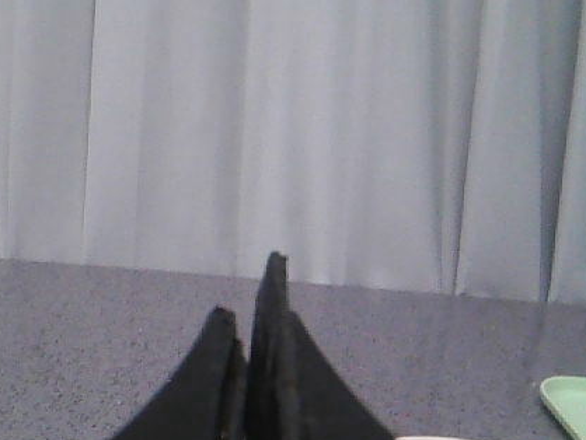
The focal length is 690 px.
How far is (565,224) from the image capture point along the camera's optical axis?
813 mm

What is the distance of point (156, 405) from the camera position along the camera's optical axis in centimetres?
8.6

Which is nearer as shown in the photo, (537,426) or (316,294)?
(537,426)

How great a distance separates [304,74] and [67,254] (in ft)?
1.149

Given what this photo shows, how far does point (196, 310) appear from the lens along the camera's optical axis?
0.700 meters

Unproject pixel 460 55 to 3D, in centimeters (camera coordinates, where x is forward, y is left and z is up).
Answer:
(77.6, -18.7, 18.4)

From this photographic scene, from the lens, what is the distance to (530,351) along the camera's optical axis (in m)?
0.683

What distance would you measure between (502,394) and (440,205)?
279mm

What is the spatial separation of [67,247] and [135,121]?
173mm

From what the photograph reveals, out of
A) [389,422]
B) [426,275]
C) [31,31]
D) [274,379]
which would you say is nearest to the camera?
[274,379]

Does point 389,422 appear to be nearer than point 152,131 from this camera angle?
Yes

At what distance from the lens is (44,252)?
80.9 cm

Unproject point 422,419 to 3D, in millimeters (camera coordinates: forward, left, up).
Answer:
(528, -97, -150)

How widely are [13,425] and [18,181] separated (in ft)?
1.292

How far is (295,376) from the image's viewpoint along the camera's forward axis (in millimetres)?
95

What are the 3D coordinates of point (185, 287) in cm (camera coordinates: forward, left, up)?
(76.3, 12.0, -7.6)

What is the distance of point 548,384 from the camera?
58.2cm

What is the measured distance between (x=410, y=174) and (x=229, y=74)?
0.777ft

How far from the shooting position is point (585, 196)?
2.636 feet

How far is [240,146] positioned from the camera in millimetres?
789

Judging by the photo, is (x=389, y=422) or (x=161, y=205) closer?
(x=389, y=422)

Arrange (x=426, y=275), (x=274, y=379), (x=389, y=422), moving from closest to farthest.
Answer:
(x=274, y=379) → (x=389, y=422) → (x=426, y=275)

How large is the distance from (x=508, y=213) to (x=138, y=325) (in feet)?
1.434
